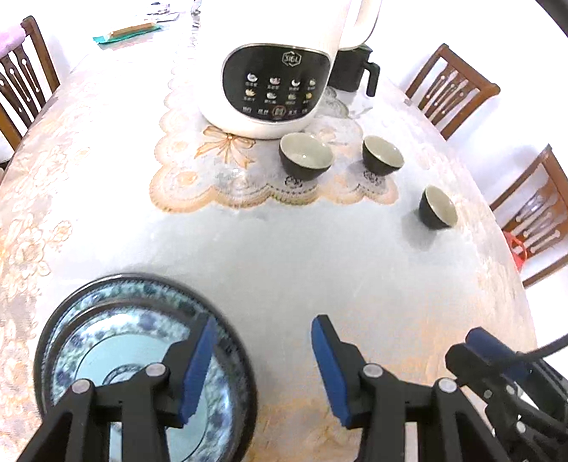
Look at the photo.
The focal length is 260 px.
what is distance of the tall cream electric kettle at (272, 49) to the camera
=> Estimated at 19.4 cm.
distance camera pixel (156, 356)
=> I'd estimate 14.9 cm.
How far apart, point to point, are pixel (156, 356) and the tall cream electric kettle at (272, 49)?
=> Around 27.0 cm, point to point.
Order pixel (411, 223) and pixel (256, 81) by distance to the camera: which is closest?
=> Pixel (256, 81), by the look of it.
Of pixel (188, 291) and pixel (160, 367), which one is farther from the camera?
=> Pixel (188, 291).
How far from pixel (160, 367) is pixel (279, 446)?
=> Straight line: 14.0 cm.
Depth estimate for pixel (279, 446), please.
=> 14.3 cm from the camera.
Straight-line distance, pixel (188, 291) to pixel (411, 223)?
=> My estimate is 26.4 cm.
